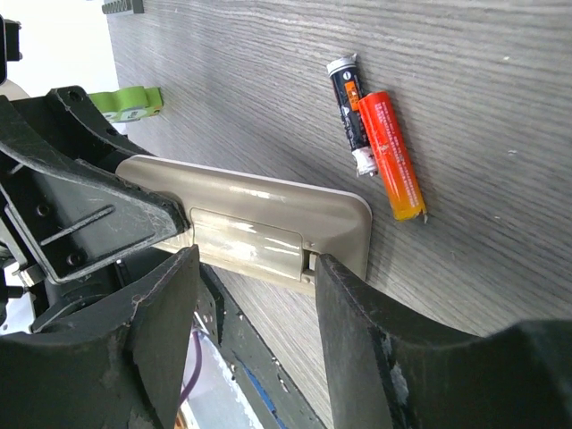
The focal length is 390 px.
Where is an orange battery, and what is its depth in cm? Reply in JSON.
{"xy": [378, 112], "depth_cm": 12.6}
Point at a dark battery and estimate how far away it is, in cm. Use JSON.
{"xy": [340, 69], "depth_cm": 13.5}
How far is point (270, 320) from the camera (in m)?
0.277
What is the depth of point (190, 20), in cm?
25.9
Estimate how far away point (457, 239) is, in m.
0.122
